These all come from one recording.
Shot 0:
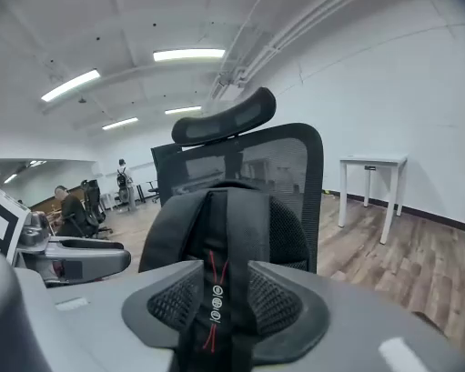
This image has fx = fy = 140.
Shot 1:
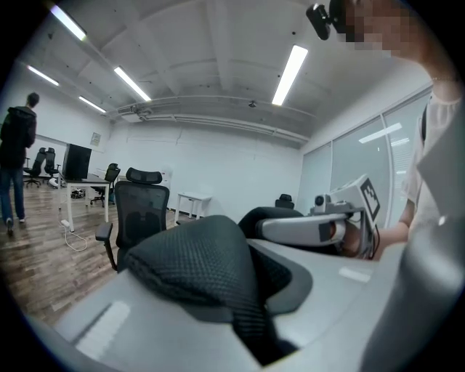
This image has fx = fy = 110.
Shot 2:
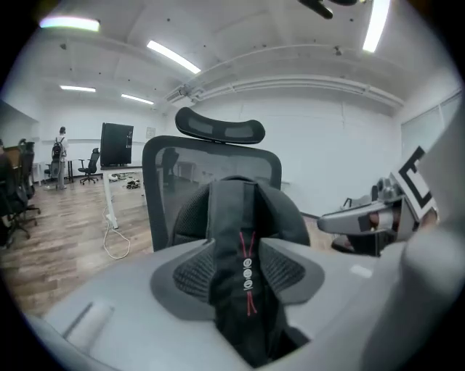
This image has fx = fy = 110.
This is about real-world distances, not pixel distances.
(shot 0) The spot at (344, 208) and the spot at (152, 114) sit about 5.92 meters from each other.
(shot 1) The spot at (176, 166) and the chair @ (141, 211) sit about 2.60 meters from each other.
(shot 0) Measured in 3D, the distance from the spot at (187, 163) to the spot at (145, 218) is 3.26 meters.
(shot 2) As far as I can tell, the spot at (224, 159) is 0.41 meters from the camera.
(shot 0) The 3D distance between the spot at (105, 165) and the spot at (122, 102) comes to 2.47 meters.
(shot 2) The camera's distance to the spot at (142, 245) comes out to 0.84 meters.
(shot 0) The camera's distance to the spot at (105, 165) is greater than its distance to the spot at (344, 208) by 2.78 meters.
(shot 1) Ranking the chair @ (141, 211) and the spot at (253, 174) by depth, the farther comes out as the spot at (253, 174).
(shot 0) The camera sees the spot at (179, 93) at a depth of 3.92 meters.
